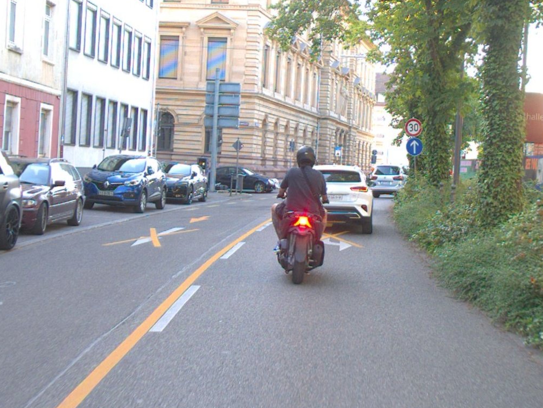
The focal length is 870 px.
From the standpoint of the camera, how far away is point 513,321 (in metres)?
8.33

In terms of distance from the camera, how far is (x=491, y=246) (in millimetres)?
10193

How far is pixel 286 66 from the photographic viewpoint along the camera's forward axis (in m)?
65.5

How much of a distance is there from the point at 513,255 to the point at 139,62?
35950 mm

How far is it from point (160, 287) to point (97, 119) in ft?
89.5

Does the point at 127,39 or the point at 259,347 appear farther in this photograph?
the point at 127,39

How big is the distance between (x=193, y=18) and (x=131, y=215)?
36034 mm

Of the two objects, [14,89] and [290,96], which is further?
[290,96]

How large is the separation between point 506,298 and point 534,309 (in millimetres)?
309

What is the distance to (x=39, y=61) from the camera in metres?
29.5

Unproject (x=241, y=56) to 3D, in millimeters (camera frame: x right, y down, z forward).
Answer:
(-1975, -9279, 57283)

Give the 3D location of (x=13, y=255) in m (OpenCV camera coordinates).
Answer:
(-3.98, 0.75, 13.68)

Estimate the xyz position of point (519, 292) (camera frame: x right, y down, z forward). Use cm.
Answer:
(237, 81, 830)

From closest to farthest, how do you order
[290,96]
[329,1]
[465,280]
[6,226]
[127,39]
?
[465,280] → [6,226] → [329,1] → [127,39] → [290,96]

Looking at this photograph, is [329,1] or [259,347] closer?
[259,347]

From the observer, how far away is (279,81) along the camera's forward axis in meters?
63.8

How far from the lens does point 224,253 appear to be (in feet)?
46.5

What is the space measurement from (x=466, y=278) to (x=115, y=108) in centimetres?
3093

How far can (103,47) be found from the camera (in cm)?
3712

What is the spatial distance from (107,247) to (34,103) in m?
15.5

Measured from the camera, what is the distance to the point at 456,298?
9.93 m

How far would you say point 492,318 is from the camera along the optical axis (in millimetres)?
8451

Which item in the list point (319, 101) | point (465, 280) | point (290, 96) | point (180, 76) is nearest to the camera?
point (465, 280)
